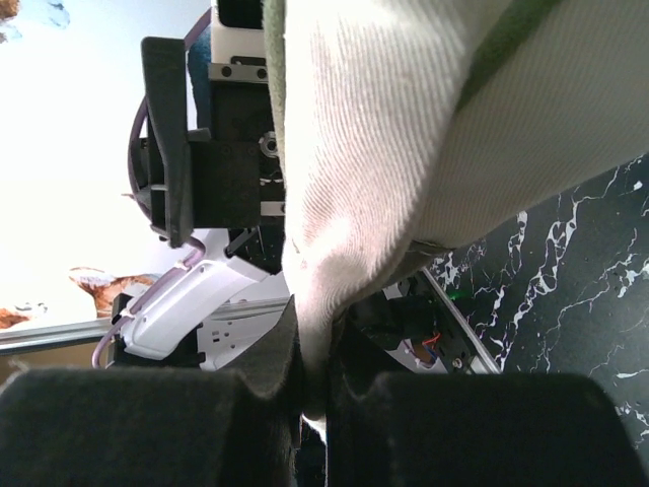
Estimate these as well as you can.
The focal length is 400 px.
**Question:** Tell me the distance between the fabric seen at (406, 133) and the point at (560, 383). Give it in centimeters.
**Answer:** 5.3 cm

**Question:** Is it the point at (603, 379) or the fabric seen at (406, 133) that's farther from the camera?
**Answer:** the point at (603, 379)

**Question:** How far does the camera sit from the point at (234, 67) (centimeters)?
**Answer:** 22.7 cm

